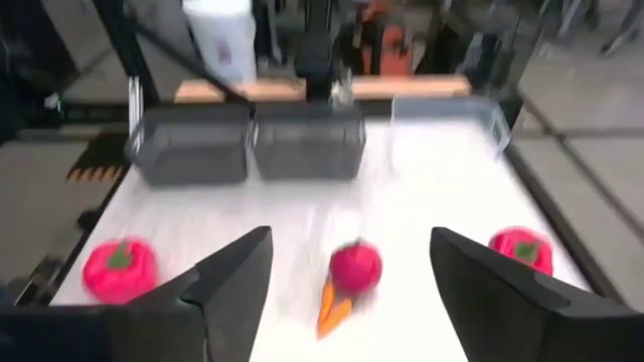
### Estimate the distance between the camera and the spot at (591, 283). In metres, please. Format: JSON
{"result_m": 0.44}

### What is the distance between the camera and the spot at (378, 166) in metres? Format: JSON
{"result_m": 0.62}

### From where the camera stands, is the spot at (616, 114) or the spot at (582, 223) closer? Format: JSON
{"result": "spot at (582, 223)"}

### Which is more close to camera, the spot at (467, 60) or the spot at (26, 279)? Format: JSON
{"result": "spot at (26, 279)"}

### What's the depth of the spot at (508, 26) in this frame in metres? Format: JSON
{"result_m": 2.03}

